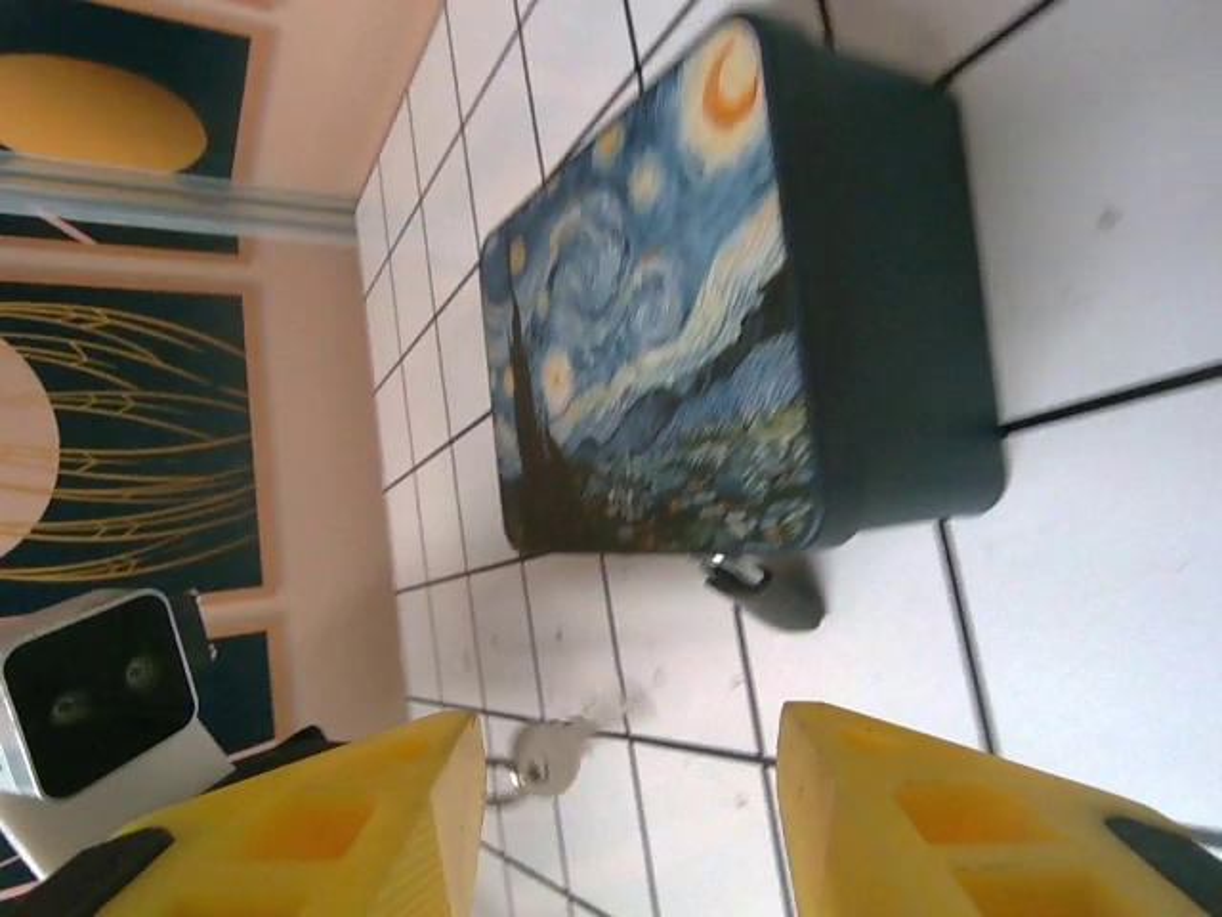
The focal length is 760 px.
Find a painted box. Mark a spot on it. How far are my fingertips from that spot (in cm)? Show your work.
Where the fingertips would meet: pixel (627, 745), depth ≈ 9.3 cm
Painted box: pixel (669, 306), depth ≈ 20.1 cm
Ahead = object depth - fingertip depth = 20.1 - 9.3 = 10.8 cm
Right of the fingertips ≈ 1.4 cm
Down from the fingertips ≈ -7.7 cm
Straight-line distance = √(ahead² + right² + down²) = √(10.8² + 1.4² + (-7.7)²) = 13.3 cm
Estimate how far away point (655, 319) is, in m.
0.21
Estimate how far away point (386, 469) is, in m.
0.73
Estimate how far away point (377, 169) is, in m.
0.71
